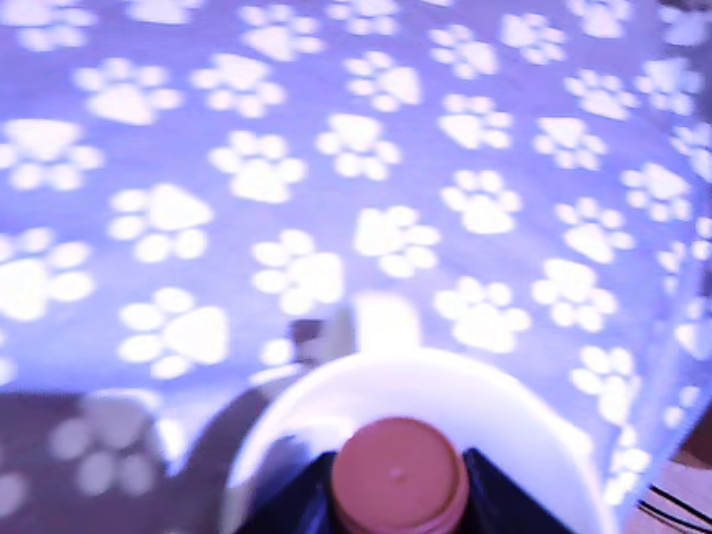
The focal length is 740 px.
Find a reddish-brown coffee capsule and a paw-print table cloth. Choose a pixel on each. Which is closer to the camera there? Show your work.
Reddish-brown coffee capsule: at (400, 476), depth ≈ 10.6 cm
Paw-print table cloth: at (142, 133), depth ≈ 26.5 cm
Compare the depths: 10.6 < 26.5
Closer: reddish-brown coffee capsule
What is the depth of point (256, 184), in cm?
27.0
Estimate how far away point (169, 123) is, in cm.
27.1
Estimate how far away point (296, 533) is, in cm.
9.7
